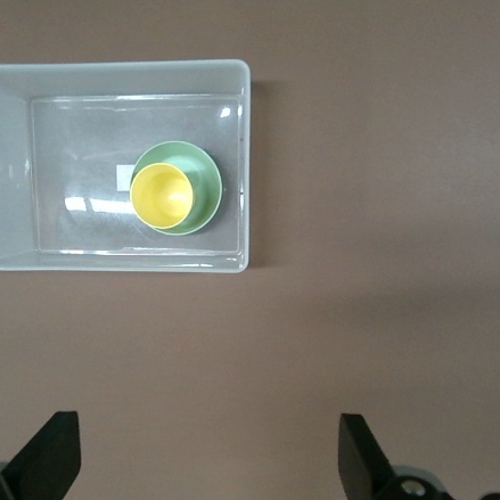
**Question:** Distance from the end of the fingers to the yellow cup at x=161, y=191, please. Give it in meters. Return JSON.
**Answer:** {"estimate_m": 0.420}

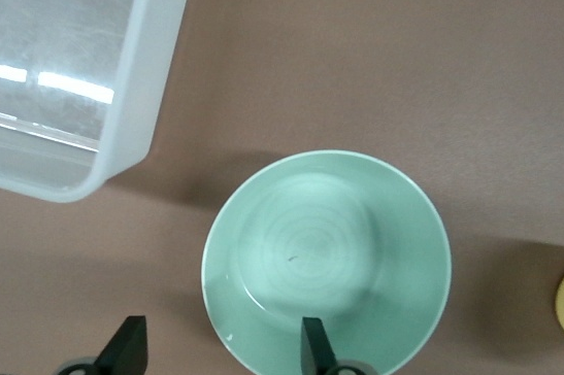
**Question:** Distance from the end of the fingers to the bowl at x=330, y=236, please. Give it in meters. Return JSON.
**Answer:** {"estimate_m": 0.099}

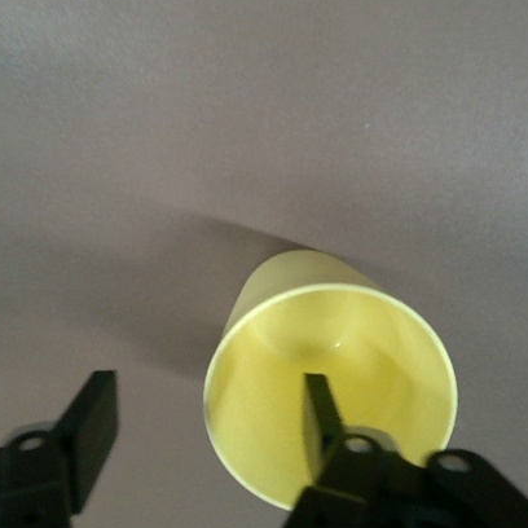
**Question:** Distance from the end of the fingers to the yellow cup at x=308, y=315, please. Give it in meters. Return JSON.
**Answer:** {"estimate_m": 0.076}

